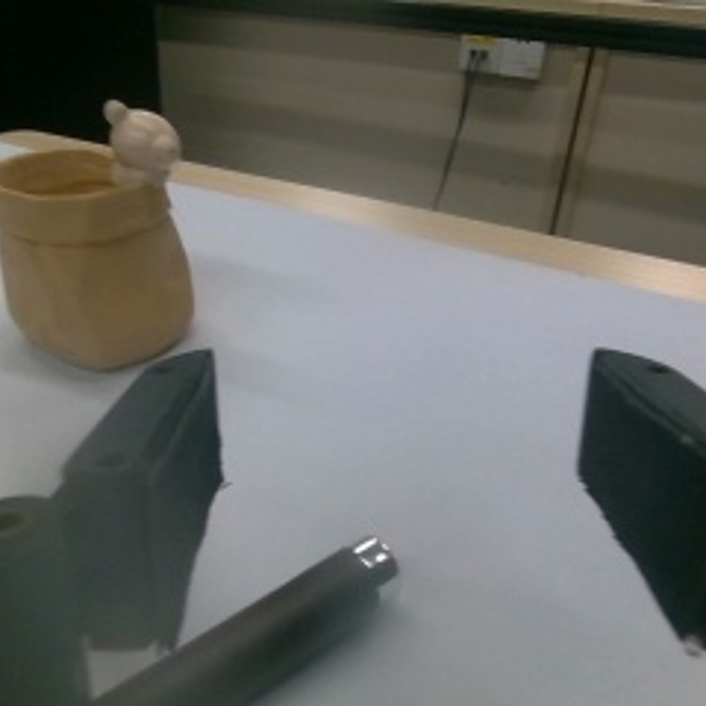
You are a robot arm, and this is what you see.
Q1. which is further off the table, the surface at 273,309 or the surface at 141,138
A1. The surface at 141,138.

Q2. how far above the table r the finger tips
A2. Approximately 98 mm.

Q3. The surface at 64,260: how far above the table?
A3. Approximately 54 mm.

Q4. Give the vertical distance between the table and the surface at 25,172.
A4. Approximately 70 mm.

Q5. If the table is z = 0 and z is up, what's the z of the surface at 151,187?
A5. Approximately 75 mm.

